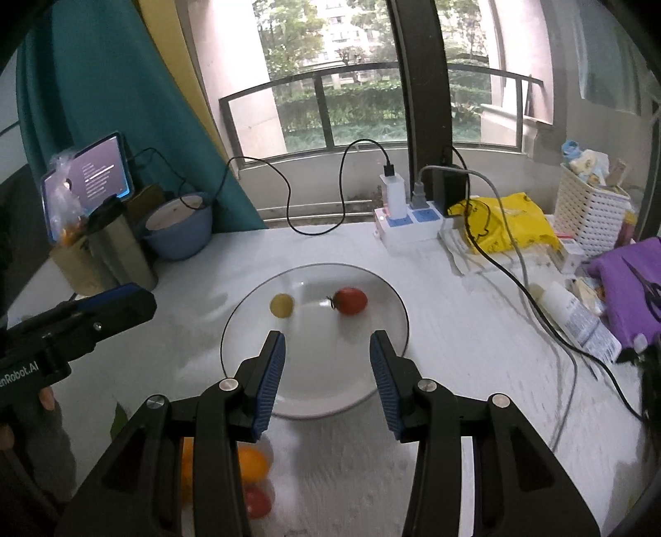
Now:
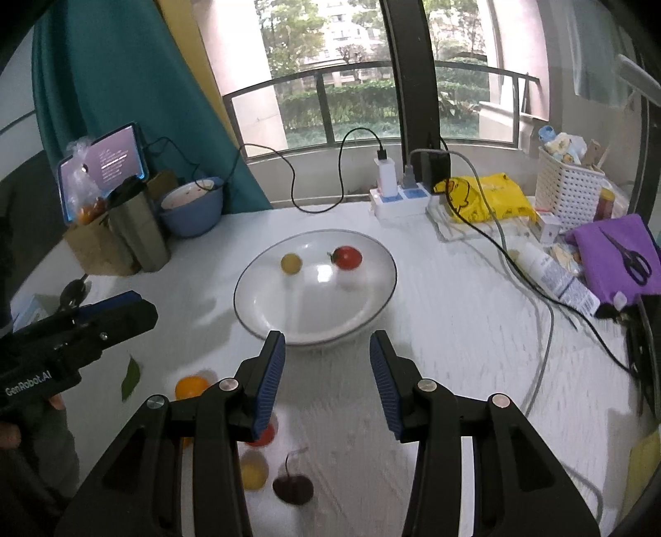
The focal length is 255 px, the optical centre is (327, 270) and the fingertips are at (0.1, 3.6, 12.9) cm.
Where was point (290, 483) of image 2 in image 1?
out of view
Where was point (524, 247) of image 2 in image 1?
[550, 287]
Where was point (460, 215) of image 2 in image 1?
[479, 247]
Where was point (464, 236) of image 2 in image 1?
[482, 270]
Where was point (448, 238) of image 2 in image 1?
[464, 273]
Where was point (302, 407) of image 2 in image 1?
[301, 477]
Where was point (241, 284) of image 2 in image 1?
[231, 325]
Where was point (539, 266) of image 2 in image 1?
[565, 310]
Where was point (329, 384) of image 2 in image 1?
[330, 454]
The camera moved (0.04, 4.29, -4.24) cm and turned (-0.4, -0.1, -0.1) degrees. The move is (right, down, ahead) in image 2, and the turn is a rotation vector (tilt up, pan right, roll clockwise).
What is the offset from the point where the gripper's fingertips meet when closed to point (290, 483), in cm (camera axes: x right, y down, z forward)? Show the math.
Same point in image 1: out of view, so can't triangulate
Estimated depth ≈ 12.3 cm
Right of the camera ≈ -2.4 cm
Down from the camera ≈ 14.0 cm
From the fingertips = (right, down, depth) − fingertips = (-2.4, 14.0, 12.3) − (0.1, 3.6, 12.9) = (-2.5, 10.4, -0.6) cm
Would closing now pinch that exact spot? no
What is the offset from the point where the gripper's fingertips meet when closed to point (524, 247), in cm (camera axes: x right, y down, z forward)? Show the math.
Same point in image 1: (550, 287)
Lens distortion: too large to triangulate
Estimated depth ≈ 22.9 cm
Right of the camera ≈ 22.9 cm
Down from the camera ≈ -2.7 cm
From the fingertips = (right, down, depth) − fingertips = (22.9, -2.7, 22.9) − (0.1, 3.6, 12.9) = (22.8, -6.3, 10.0) cm
Would closing now pinch that exact spot? no
